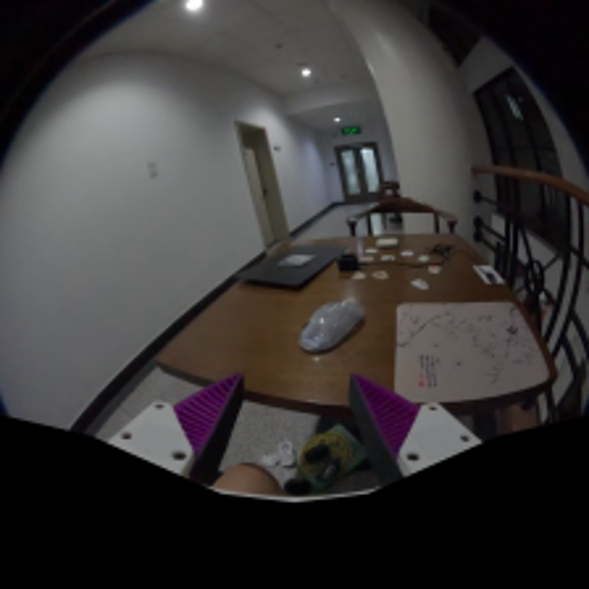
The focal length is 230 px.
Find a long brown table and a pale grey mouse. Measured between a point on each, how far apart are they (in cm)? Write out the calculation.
Long brown table: pixel (251, 329), depth ≈ 30.4 cm
Pale grey mouse: pixel (332, 324), depth ≈ 25.0 cm
Offset across the image ≈ 10.1 cm
Depth offset = 30.4 − 25.0 = 5.4 cm
Straight-line distance = √(offset across the image² + depth offset²) = √(10.1² + 5.4²) = 11.5 cm
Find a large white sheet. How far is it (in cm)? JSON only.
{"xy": [453, 345], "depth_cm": 19.0}
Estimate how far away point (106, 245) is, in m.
1.004
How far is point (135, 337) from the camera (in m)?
1.235
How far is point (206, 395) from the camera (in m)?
0.108
